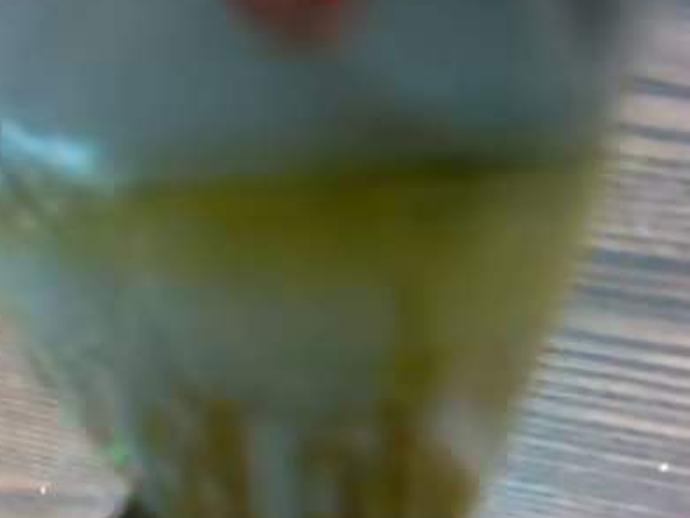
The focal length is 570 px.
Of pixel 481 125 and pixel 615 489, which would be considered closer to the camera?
pixel 481 125

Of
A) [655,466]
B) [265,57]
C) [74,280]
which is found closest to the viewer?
[265,57]

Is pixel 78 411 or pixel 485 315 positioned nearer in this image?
pixel 485 315

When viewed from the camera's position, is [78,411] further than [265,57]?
Yes

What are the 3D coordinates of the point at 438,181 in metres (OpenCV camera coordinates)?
(0.012, -0.010, 0.076)

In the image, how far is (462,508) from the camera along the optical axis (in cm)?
12.7

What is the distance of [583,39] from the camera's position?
0.07m

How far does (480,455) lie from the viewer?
0.379ft

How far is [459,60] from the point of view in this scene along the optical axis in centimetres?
6.8

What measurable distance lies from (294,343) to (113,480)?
86 millimetres

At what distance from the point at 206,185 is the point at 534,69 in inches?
1.68

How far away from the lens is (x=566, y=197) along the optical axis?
8.2 centimetres

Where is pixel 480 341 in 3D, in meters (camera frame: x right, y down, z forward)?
(0.021, 0.013, 0.093)

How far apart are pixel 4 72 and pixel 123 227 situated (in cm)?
2.6

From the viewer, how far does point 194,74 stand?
6.9cm

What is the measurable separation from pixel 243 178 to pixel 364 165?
1.6 centimetres

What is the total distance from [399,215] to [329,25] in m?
0.03

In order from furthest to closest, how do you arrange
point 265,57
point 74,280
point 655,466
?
point 655,466 > point 74,280 > point 265,57

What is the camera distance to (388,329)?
0.09 m

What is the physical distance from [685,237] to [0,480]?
0.17 meters

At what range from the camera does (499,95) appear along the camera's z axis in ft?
0.23

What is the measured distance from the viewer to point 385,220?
3.03 inches

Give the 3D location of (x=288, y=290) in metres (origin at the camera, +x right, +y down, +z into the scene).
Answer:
(-0.008, 0.004, 0.080)
